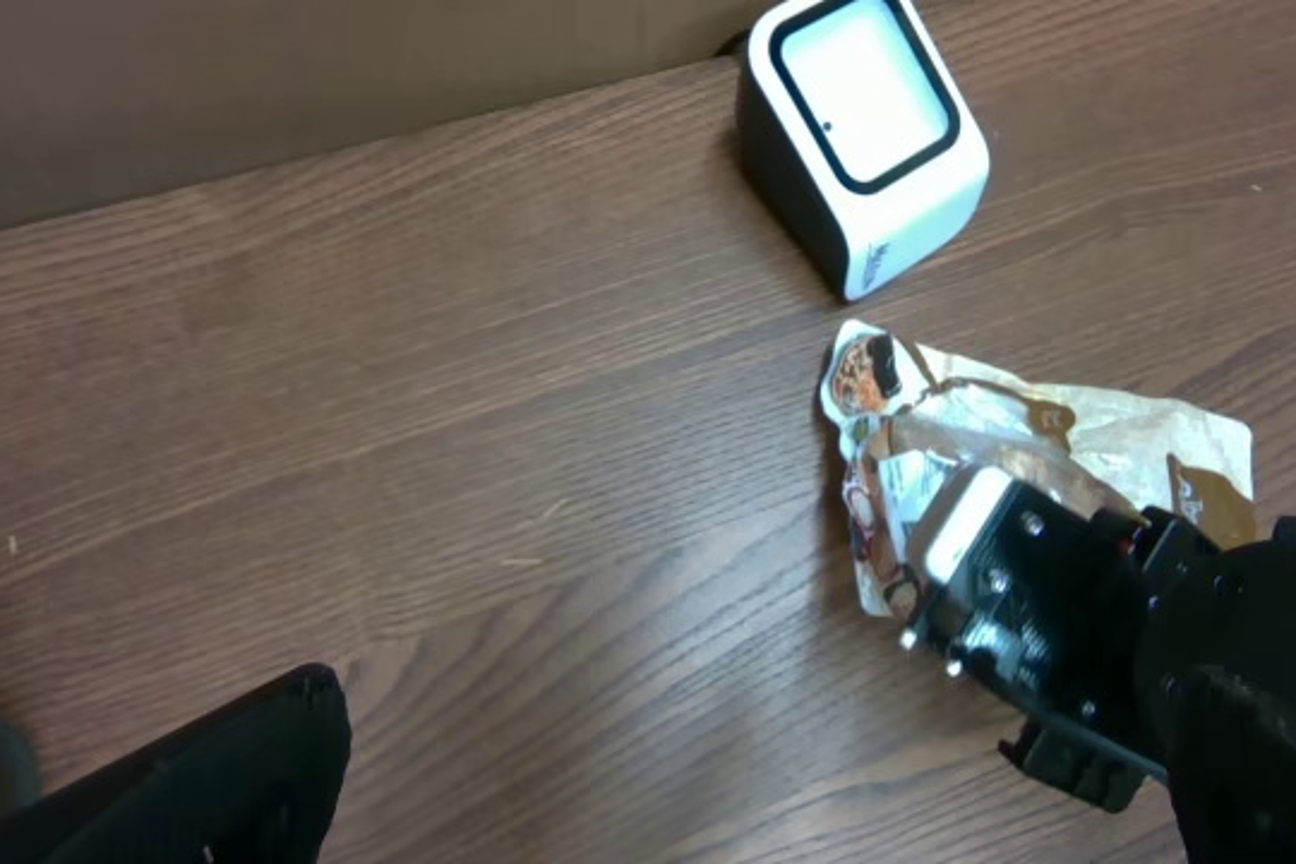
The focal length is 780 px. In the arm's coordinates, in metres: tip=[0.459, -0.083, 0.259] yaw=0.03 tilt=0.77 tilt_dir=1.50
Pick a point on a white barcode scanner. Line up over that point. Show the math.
White barcode scanner: at (865, 152)
Going straight down, the gripper lands at: (686, 691)
Offset right in the picture ≈ 0.071 m
Offset up in the picture ≈ 0.233 m
Picture right, in the arm's axes = (cos(yaw), sin(yaw)) = (cos(0.03), sin(0.03)) = (1.000, 0.030)
Picture up, in the arm's axes = (-sin(yaw), cos(yaw)) = (-0.030, 1.000)
Move = offset right * picture right + offset up * picture up = 0.071 * (1.000, 0.030) + 0.233 * (-0.030, 1.000) = (0.064, 0.235) m
Target = tip + move = (0.459, -0.083) + (0.064, 0.235) = (0.523, 0.152) m
Length of the move = sqrt(0.064^2 + 0.235^2) = 0.244 m
Lined up before the move (within 0.02 m)? 0.244 >= 0.02, so no
